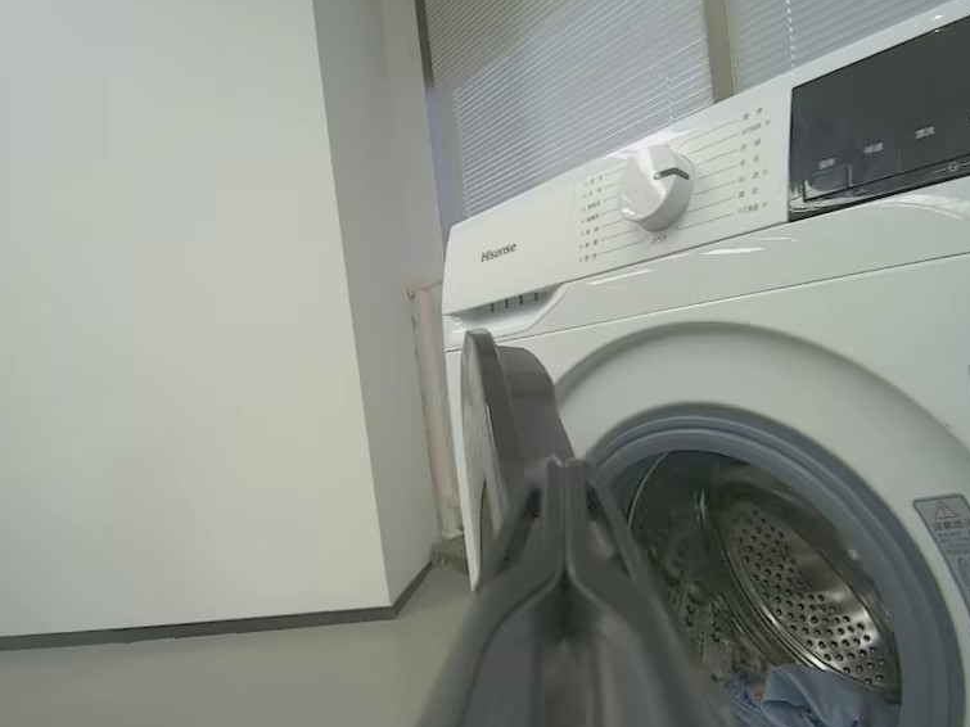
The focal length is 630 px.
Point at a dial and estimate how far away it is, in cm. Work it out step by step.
Pixel: (655, 180)
Edge pixels: (638, 224), (671, 150)
Size in the image = √((671 - 638)² + (224 - 150)²) = 81 px
True size ≈ 4.9 cm
Distance = focal length × true size / size in the image = 630 × 4.9 / 81 = 38.1 cm
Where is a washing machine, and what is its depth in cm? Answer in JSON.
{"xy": [884, 306], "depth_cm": 31.1}
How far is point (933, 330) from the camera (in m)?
0.296
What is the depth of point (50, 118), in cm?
145.7
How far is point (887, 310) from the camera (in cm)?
31.0
